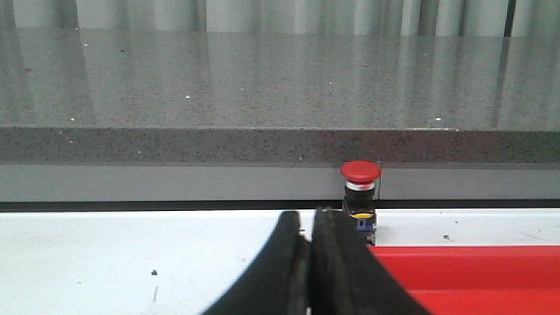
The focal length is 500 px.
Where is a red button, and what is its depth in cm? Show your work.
Location: (360, 170)
Opposite edges: (341, 172), (380, 172)
Apparent size = 380 - 341 = 39 px
True size ~ 3.6 cm
Distance from the camera = focal length * true size / apparent size = 500 * 3.6 / 39 = 46.2 cm
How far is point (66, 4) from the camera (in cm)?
102.2
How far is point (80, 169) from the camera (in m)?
0.532
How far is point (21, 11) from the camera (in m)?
1.000
